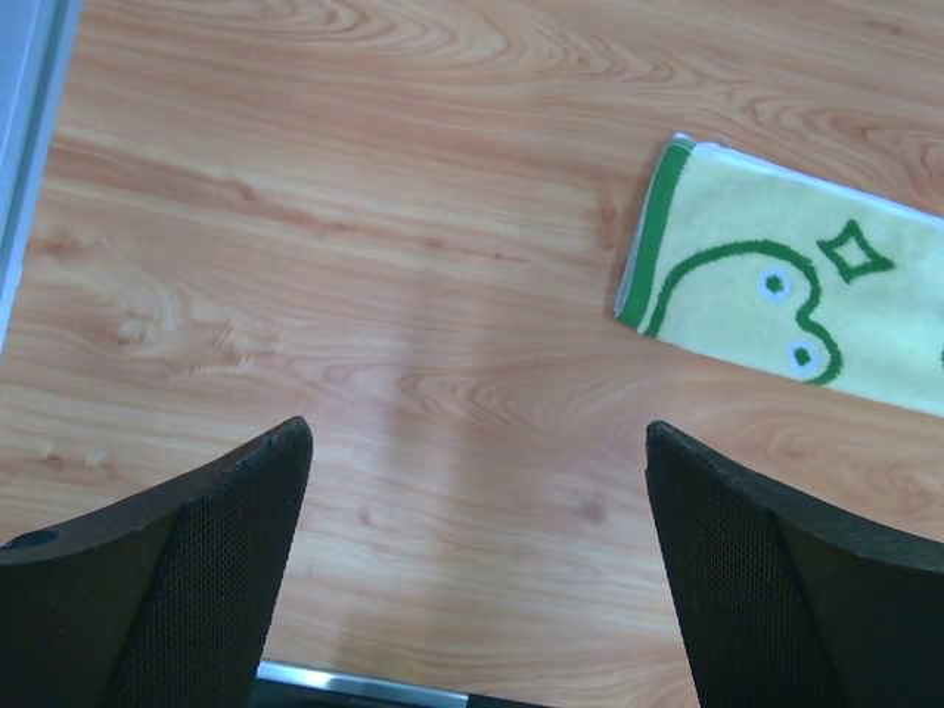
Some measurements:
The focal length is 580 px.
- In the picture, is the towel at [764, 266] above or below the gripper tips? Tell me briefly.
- The towel at [764, 266] appears above the gripper tips in the picture.
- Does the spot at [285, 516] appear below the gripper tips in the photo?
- Yes.
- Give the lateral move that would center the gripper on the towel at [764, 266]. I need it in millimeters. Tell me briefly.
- Around 167 mm to the right.
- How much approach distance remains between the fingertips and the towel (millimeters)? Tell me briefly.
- Looks like 180 mm.
